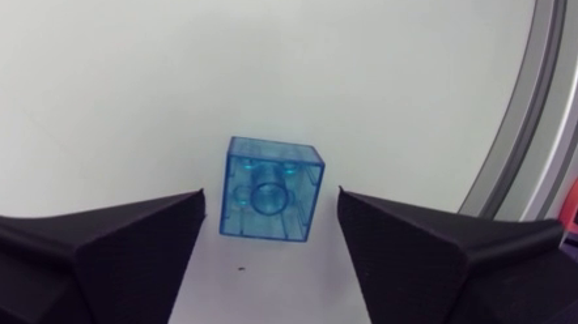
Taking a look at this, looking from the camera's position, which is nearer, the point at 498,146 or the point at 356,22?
the point at 356,22

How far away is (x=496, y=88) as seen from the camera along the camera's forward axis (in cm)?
12.0

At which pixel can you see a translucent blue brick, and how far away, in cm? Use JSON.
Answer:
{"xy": [273, 190], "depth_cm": 10.7}

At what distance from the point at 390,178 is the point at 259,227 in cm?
6.2

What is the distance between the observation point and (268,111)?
0.364ft

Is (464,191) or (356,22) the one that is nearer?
(356,22)

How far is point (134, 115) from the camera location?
10.5 centimetres

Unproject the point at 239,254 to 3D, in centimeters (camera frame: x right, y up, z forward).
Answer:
(-2.2, -4.4, 13.4)

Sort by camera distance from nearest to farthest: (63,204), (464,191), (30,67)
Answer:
(30,67) → (63,204) → (464,191)

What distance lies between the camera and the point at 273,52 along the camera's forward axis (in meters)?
0.103

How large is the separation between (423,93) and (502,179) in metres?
0.066

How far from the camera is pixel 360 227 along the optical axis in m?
0.093

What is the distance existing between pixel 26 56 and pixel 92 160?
0.059 meters

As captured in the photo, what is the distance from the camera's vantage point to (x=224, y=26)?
97 millimetres

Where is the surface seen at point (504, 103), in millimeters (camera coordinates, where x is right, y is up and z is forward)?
(114, 26, 124)

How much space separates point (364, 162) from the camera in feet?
0.406

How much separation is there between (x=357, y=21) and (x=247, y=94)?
5.1 cm

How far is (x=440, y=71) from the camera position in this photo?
11.3 cm
